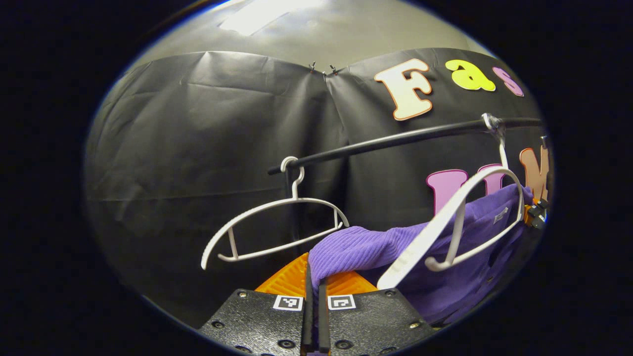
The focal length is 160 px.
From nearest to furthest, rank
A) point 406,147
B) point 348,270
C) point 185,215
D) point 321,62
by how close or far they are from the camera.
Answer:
point 348,270, point 185,215, point 406,147, point 321,62

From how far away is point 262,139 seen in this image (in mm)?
426

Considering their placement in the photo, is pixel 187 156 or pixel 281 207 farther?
pixel 281 207

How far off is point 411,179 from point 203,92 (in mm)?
755

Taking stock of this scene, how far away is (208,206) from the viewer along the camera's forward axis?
0.299 meters

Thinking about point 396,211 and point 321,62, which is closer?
point 396,211

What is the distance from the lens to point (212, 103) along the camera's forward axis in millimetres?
332

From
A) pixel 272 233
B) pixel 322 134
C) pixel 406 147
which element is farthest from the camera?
pixel 322 134

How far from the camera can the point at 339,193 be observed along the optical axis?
1.915 ft

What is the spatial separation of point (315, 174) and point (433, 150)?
16.71 inches

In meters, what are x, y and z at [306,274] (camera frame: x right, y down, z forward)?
(-0.008, 0.076, 0.096)

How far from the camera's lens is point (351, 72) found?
0.641 m

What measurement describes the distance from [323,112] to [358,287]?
2.242 feet

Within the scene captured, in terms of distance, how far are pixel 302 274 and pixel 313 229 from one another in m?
0.411

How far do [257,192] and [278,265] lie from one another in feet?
0.790

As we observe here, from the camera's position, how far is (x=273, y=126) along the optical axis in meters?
0.460

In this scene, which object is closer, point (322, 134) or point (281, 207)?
point (281, 207)

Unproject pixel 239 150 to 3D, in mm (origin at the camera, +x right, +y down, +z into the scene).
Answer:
(-205, -93, 374)

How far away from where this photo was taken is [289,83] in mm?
544

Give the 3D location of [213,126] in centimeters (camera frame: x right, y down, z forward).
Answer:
(-27.4, -16.7, 33.3)

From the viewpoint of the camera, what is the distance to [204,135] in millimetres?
314

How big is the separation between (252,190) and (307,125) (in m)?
0.334

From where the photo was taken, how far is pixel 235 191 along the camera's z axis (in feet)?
1.145
